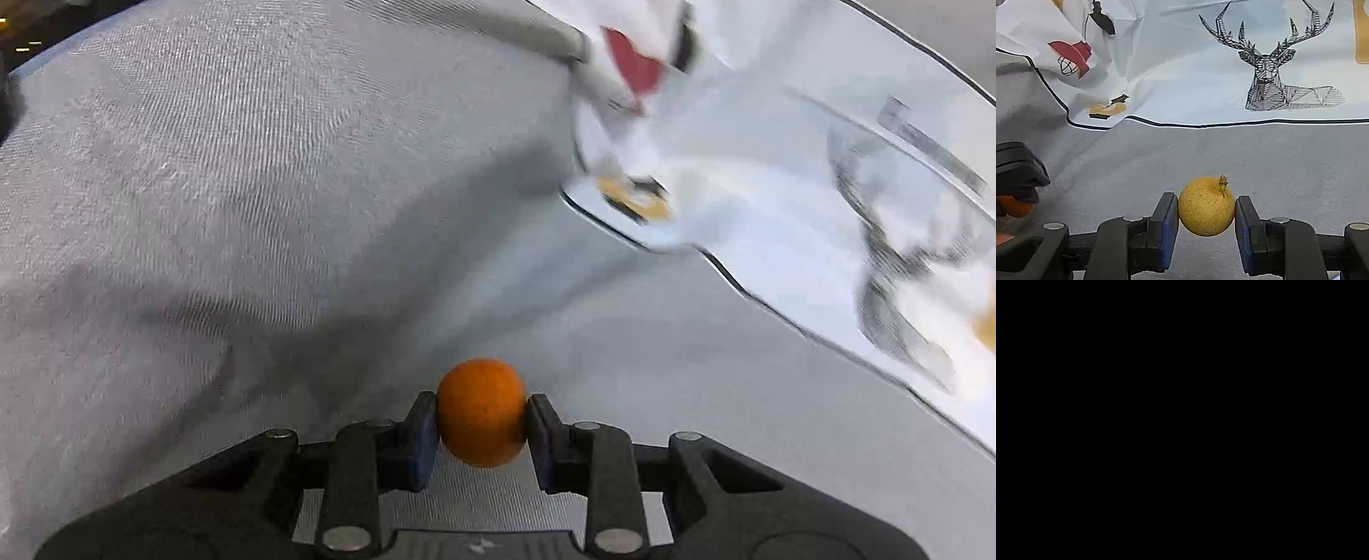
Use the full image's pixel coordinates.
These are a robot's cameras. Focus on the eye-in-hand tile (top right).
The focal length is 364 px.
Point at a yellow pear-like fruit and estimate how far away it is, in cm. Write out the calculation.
Pixel: (1206, 206)
Edge pixels: (1204, 176), (1210, 237)
Size in the image = sqrt((1210 - 1204)^2 + (237 - 176)^2) = 61 px
Physical size ≈ 2.3 cm
Distance = focal length * physical size / size in the image = 364 * 2.3 / 61 = 13.7 cm
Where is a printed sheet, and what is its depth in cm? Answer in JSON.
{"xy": [1307, 35], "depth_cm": 49.7}
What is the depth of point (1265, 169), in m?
0.37
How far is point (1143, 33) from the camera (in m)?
0.56
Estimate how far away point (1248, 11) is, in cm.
51.5
